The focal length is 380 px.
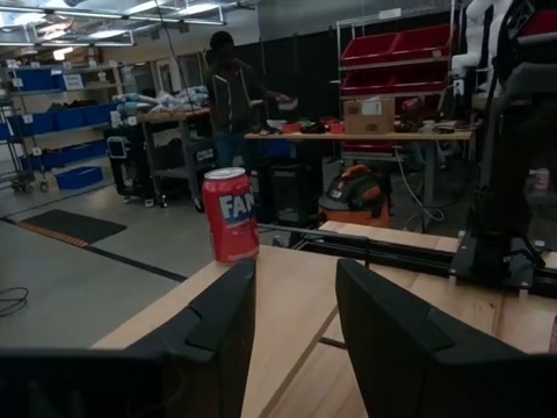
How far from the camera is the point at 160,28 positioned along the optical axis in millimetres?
5484

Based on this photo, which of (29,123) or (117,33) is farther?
(117,33)

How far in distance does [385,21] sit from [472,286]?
445.2cm

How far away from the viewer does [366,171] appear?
253.4 cm

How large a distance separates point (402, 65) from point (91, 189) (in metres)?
4.132

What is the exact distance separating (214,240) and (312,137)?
2.553m

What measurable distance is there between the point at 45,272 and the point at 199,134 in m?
1.901

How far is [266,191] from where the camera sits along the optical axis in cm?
327.5

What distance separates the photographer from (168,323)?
0.217 feet

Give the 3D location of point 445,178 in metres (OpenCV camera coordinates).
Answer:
(1.594, -0.295, 3.658)

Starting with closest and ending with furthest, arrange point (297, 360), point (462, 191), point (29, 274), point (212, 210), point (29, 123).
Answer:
1. point (297, 360)
2. point (212, 210)
3. point (29, 274)
4. point (462, 191)
5. point (29, 123)

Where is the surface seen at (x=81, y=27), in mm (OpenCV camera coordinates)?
(-2810, -2592, 5234)

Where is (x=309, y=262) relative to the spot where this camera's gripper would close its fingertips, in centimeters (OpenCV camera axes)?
(3.4, 5.1, 38.7)

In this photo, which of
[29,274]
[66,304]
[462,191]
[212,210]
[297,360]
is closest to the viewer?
[297,360]

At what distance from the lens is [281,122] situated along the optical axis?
11.092ft

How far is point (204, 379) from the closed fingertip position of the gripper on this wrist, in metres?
0.063

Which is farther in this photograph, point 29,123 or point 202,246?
point 29,123

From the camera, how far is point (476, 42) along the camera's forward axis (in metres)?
2.576

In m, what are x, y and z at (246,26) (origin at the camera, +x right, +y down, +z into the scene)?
(-0.471, -2.657, 5.450)

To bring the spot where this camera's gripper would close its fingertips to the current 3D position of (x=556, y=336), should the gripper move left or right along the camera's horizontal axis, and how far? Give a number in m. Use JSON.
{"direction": "right", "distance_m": 0.290}

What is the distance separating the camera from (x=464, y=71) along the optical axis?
2.747 meters

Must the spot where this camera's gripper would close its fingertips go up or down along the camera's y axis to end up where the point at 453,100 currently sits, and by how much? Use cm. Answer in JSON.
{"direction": "up", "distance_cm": 83.3}

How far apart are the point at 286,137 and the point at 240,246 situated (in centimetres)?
266.8

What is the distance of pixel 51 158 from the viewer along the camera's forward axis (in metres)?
5.043

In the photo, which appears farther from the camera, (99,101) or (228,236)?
(99,101)

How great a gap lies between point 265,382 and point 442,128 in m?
2.799

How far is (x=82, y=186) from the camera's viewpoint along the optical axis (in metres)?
5.008
